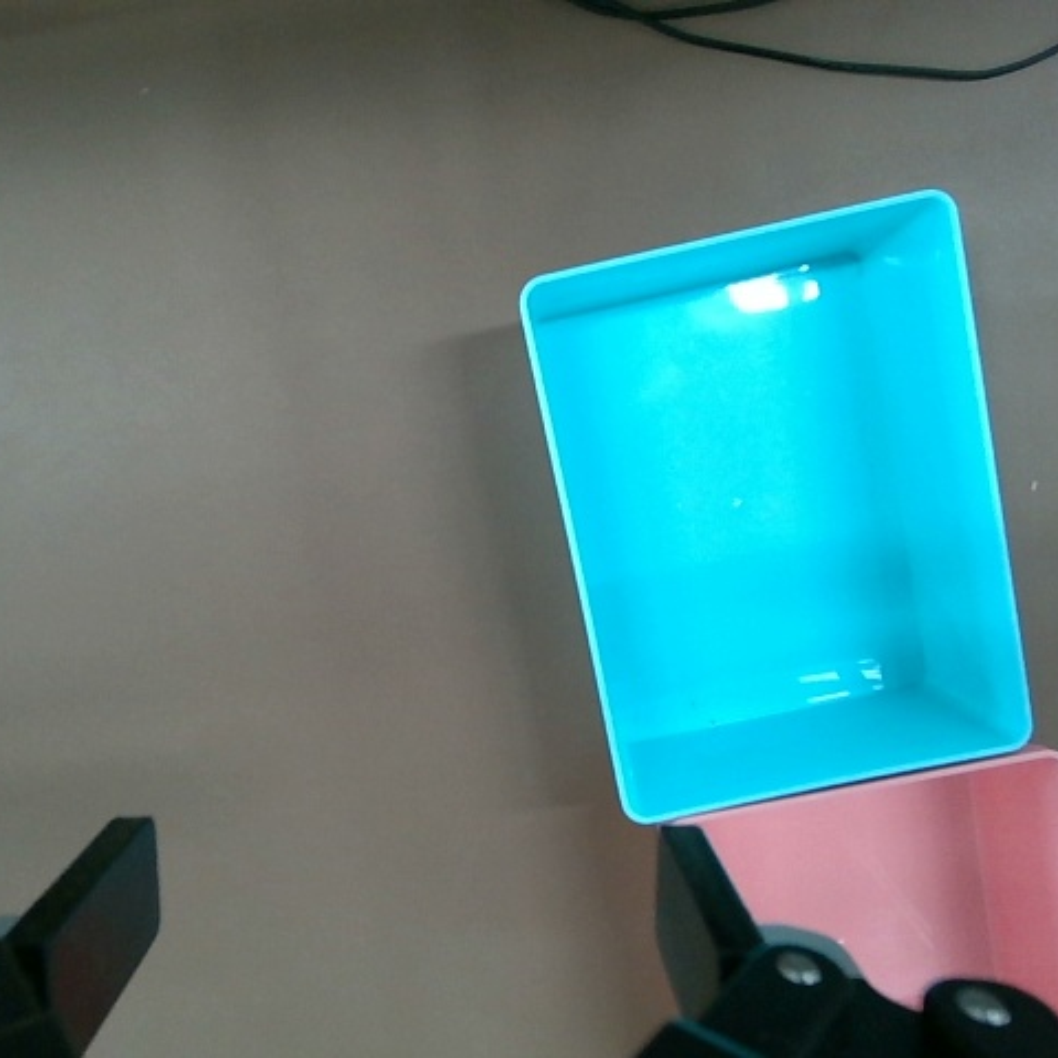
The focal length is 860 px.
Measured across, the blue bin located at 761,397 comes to 0.252m.
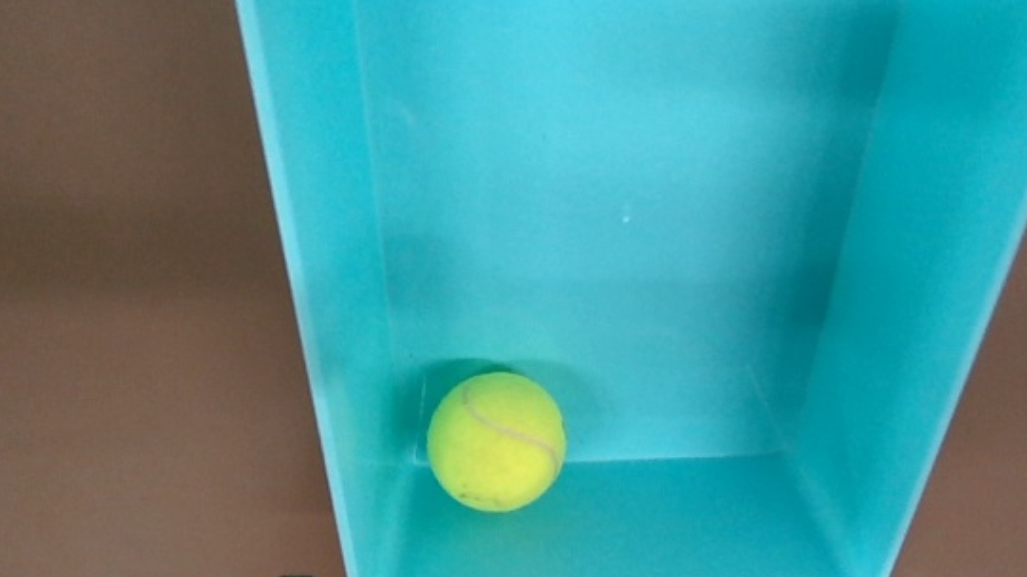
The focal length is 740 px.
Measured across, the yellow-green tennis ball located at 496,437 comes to 0.062m.
